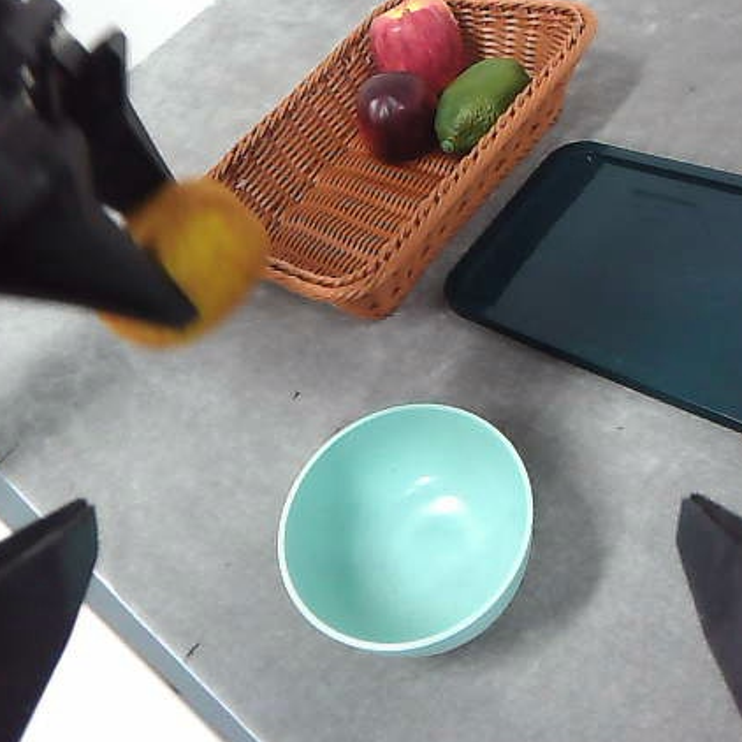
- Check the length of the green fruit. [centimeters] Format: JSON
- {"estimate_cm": 7.4}
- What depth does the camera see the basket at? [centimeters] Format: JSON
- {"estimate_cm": 56.7}
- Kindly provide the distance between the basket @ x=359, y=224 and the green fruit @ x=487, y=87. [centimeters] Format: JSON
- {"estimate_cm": 12.8}
